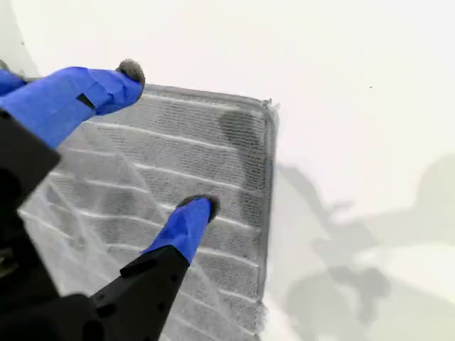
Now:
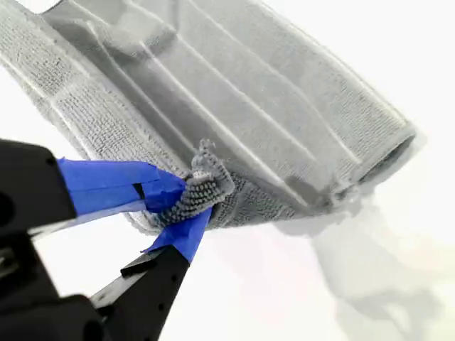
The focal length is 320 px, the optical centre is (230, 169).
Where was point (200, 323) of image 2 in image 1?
out of view
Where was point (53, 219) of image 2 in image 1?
on the gripper
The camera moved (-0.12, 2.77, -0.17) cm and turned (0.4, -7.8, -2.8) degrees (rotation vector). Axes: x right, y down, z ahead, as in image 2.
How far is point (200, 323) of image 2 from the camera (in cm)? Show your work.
Match in image 1: out of view, so can't triangulate
Estimated depth ≈ 22.8 cm
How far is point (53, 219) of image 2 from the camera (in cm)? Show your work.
Match in image 1: it moves with the camera, so can't triangulate
Estimated depth ≈ 6.5 cm
